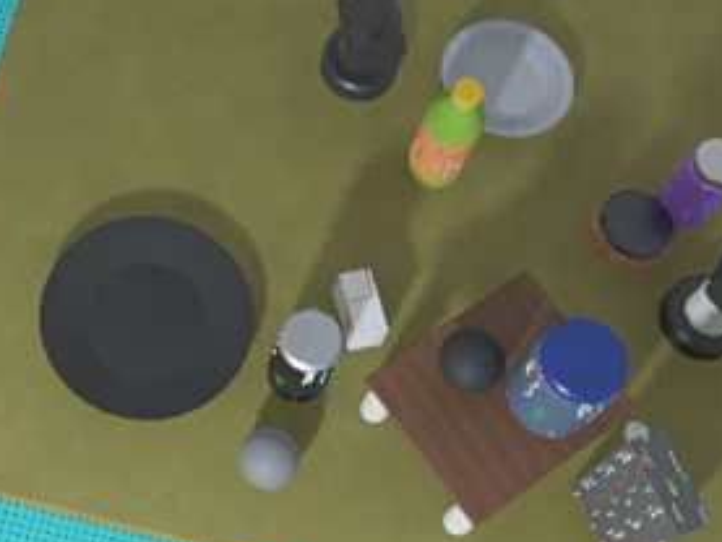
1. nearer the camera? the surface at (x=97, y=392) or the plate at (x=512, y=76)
The surface at (x=97, y=392)
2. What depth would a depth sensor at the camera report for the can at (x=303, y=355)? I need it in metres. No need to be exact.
1.4 meters
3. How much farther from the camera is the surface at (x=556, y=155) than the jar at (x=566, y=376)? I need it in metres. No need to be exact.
0.3 meters
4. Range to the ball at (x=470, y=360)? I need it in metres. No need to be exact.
1.4 meters
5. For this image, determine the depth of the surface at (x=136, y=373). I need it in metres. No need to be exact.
1.5 meters
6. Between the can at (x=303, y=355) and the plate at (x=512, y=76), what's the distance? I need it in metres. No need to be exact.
0.5 meters
